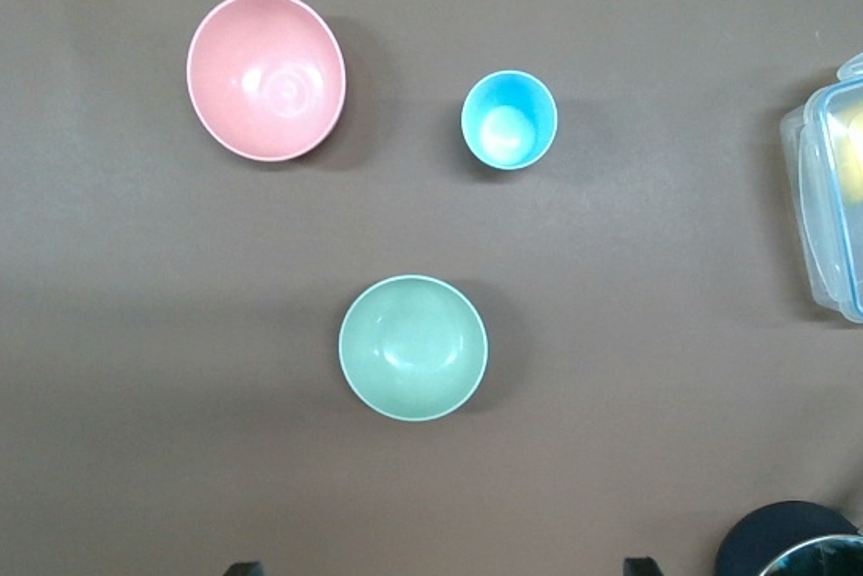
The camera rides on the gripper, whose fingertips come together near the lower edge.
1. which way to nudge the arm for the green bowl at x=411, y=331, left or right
The green bowl at x=411, y=331? left.
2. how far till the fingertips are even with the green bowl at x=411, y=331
0.431 meters or so.
